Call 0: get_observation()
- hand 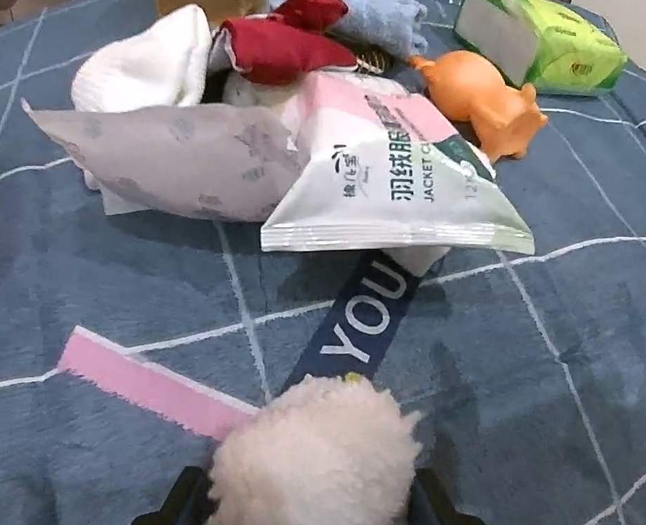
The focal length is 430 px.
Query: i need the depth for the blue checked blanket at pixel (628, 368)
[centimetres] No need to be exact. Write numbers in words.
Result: Seventeen centimetres.
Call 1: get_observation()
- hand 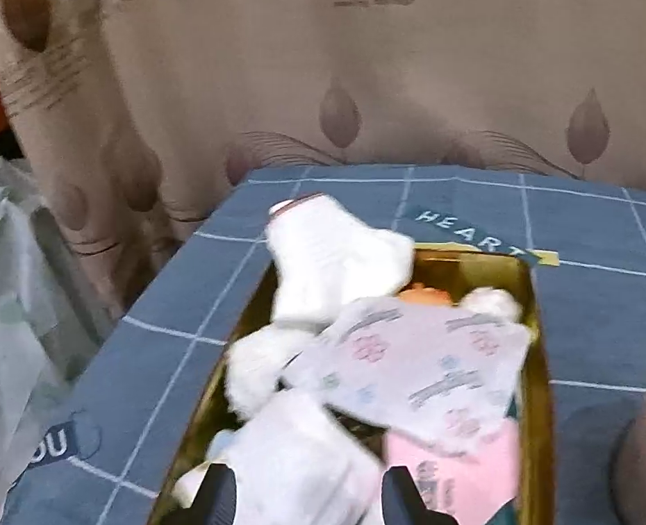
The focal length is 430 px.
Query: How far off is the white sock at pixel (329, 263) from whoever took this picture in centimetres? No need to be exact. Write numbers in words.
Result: Twenty-five centimetres.
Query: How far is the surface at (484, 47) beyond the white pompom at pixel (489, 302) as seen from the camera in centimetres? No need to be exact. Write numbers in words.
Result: Fourteen centimetres.
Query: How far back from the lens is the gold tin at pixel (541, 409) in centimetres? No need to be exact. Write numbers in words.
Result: Seventeen centimetres.
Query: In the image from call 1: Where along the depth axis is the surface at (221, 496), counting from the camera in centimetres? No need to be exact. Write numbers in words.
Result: Nine centimetres.
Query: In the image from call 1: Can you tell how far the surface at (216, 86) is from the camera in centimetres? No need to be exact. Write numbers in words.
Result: Forty-nine centimetres.
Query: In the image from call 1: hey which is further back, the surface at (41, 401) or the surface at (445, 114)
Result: The surface at (41, 401).
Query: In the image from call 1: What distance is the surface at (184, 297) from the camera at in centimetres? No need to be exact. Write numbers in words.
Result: Thirty-six centimetres.
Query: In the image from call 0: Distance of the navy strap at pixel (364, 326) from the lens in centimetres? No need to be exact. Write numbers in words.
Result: Seventeen centimetres.
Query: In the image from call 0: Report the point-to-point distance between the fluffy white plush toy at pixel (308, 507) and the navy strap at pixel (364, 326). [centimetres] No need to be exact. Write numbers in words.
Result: Eight centimetres.
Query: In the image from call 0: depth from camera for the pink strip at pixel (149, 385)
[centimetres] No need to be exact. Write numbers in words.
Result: Fourteen centimetres.
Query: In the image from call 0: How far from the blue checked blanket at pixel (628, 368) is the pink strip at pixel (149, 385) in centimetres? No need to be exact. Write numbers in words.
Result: Twenty-two centimetres.
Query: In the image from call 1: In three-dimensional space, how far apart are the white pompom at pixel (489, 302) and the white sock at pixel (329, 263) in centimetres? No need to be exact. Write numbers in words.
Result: Ten centimetres.
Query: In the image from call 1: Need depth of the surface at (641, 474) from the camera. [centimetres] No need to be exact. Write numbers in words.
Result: Fourteen centimetres.
